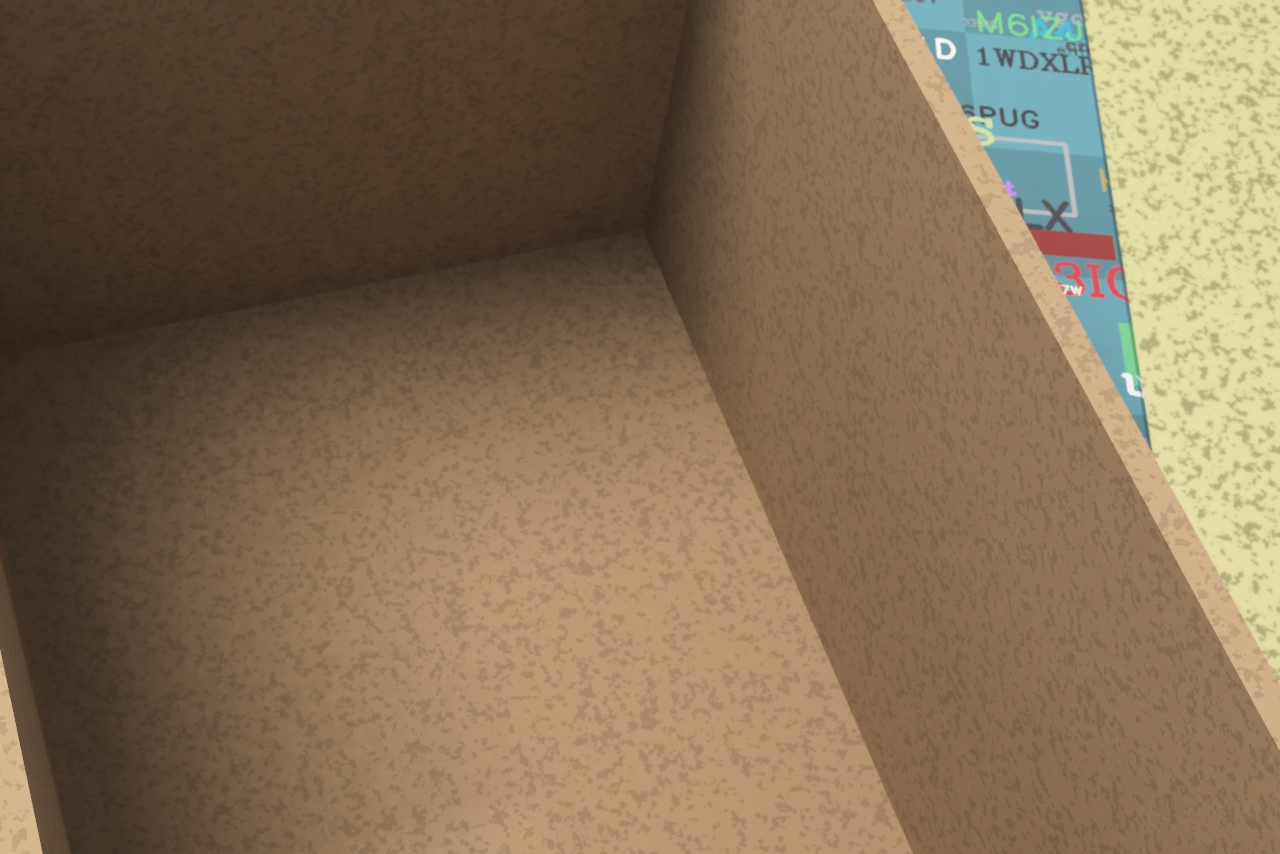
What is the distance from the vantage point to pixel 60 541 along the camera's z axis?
1.672 feet

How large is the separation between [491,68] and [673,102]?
5.5 cm

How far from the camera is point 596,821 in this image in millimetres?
487

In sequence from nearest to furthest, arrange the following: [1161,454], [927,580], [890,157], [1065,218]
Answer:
[890,157]
[927,580]
[1065,218]
[1161,454]

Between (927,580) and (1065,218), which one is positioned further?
(1065,218)

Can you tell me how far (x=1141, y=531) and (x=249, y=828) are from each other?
0.23 m

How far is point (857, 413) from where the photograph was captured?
46.5 cm

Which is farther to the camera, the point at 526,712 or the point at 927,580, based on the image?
the point at 526,712

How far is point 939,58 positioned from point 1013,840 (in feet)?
0.96

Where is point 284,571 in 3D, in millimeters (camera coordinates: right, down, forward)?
(-89, 36, 513)

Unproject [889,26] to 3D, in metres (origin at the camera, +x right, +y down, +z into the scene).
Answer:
(0.050, -0.080, 0.408)

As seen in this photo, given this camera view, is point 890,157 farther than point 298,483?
No

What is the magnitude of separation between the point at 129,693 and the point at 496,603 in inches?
3.60

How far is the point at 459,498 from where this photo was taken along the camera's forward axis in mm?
531

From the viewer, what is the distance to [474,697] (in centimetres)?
50.0

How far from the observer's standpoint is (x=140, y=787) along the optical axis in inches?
18.79

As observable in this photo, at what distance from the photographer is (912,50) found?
40.5 cm

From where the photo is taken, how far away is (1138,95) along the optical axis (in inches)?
61.31

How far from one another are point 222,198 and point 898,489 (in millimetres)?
187

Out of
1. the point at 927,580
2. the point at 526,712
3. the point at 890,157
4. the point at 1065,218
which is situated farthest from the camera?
the point at 1065,218

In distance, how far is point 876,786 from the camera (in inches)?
19.71

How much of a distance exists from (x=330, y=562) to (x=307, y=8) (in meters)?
0.14

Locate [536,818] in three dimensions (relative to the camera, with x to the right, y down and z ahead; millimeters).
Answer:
(-24, 93, 485)
